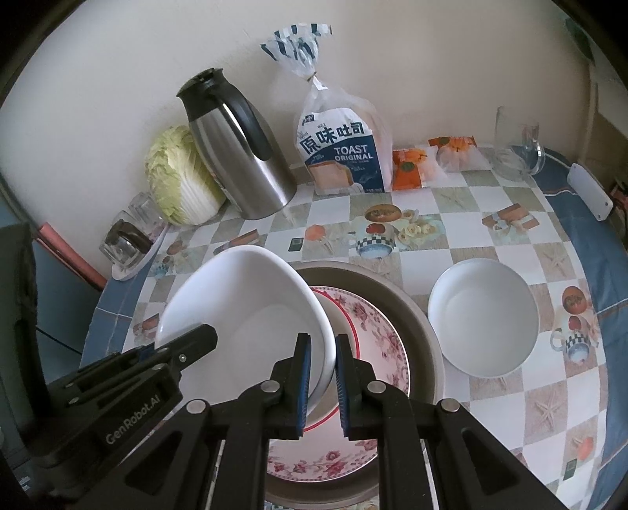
Distance, the surface at (460, 182) to the surface at (349, 154)?
Answer: About 0.190 metres.
The surface at (117, 356) or the surface at (460, 182): which one is nearer the camera?
Answer: The surface at (117, 356) is the nearer one.
Can you tell me which is farther away, the surface at (347, 112) or the surface at (151, 339)?
Answer: It would be the surface at (151, 339).
